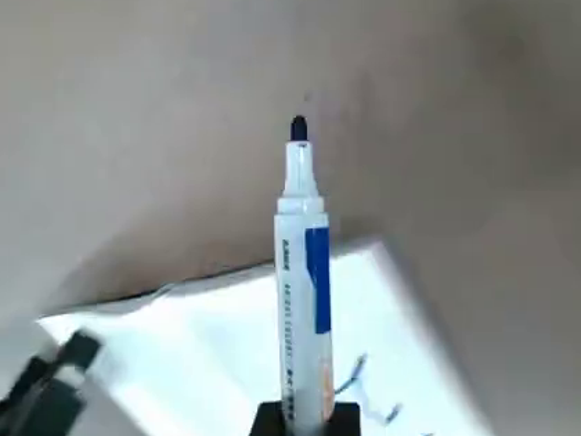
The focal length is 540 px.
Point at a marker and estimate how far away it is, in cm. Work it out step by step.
Position in the image: (302, 219)
Edge pixels: (280, 341), (330, 339)
Size in the image = sqrt((330 - 280)^2 + (341 - 339)^2) = 50 px
Physical size ≈ 1.2 cm
Depth = focal length * physical size / size in the image = 540 * 1.2 / 50 = 13.0 cm
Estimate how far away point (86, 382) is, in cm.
44.2
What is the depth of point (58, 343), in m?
0.412
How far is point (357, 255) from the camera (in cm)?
24.4
